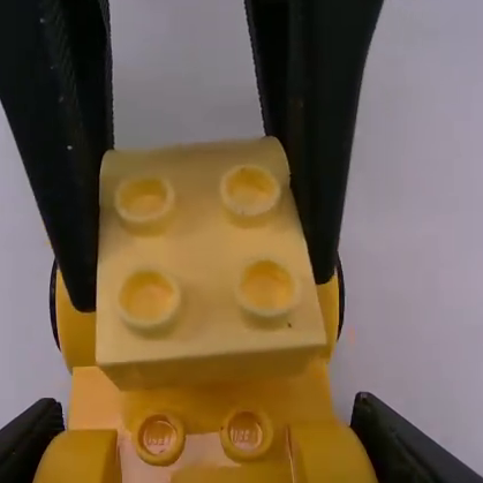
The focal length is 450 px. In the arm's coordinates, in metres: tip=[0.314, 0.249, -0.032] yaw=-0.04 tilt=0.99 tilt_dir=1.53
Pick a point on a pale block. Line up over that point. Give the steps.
Pale block: at (206, 251)
Spot straight below the gripper: (205, 422)
Gap right in the picture ~ 0.001 m
Gap up in the picture ~ 0.020 m
Picture right, in the arm's axes = (cos(yaw), sin(yaw)) = (cos(-0.04), sin(-0.04)) = (0.999, -0.040)
Picture up, in the arm's axes = (-sin(yaw), cos(yaw)) = (0.040, 0.999)
Move = gap right * picture right + gap up * picture up = 0.001 * (0.999, -0.040) + 0.020 * (0.040, 0.999) = (0.002, 0.020) m
Goal = tip + move = (0.314, 0.249) + (0.002, 0.020) = (0.316, 0.269) m
Distance to move = sqrt(0.002**2 + 0.020**2) = 0.02010 m
Lined up before moving (within 0.02 m)? 0.02010 >= 0.02, so no
